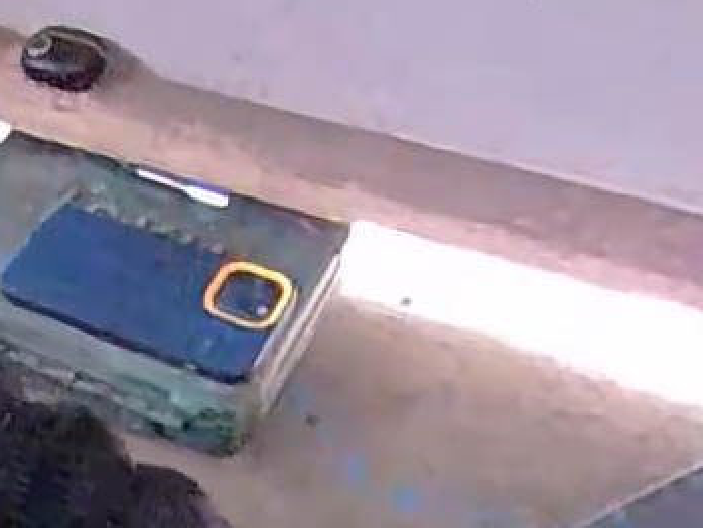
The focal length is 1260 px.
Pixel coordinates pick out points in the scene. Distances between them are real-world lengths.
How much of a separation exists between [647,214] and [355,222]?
167 mm

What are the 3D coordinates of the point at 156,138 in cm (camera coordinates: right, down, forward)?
(-12.5, -8.1, 80.3)

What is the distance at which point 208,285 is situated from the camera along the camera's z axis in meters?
0.766

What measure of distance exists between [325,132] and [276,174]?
0.128 feet

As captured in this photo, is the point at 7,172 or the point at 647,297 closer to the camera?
the point at 647,297

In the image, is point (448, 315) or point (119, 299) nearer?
point (119, 299)

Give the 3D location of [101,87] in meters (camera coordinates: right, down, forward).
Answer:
(-0.161, -0.114, 0.805)

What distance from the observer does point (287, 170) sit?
77.6 centimetres

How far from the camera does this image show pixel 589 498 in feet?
2.364

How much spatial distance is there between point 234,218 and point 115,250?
0.256 ft

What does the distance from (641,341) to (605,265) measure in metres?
0.065

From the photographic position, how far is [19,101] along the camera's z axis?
81.8 centimetres

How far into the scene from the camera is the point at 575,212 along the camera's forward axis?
771 millimetres

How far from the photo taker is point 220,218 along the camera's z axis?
79.9 cm

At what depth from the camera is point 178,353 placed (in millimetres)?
724

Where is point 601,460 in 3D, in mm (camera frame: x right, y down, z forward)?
(142, 114, 761)

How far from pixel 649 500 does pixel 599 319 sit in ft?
0.383

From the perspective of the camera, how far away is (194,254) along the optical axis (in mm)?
783

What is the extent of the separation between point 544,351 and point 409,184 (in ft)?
0.492

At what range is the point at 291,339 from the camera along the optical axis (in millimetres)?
744
